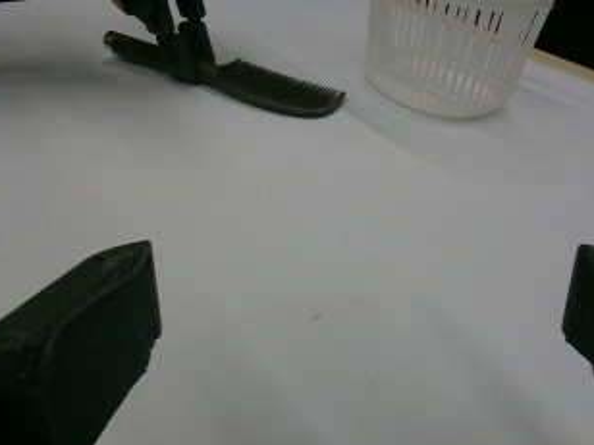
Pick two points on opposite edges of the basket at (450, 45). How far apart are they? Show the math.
True size ≈ 12.1 cm
Edge pixels: (367, 58), (525, 58)
Size in pixels = 525 − 367 = 158 px
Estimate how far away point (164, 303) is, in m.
0.189
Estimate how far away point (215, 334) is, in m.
0.179
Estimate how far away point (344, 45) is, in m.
0.435
